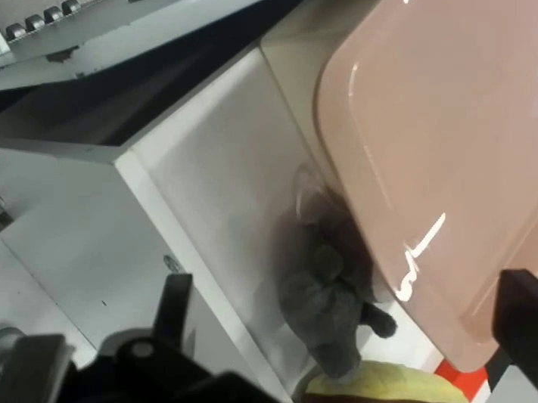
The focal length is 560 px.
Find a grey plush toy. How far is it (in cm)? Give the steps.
Location: (326, 299)
Opposite edges: (286, 320), (371, 281)
Apparent size = √((371 - 286)² + (320 - 281)²) = 94 px
Real size ≈ 3.8 cm
Distance from the camera = focal length × real size / apparent size = 560 × 3.8 / 94 = 22.6 cm
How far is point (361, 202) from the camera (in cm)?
16.1
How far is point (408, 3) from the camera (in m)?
0.167
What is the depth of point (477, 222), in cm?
21.7
